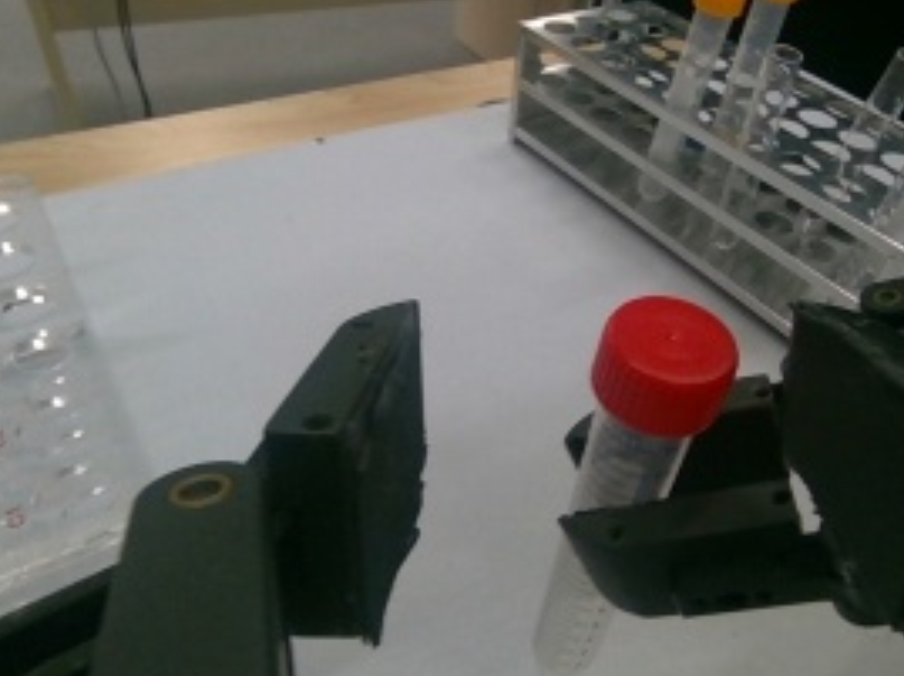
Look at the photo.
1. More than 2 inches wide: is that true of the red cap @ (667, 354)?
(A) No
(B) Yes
(A)
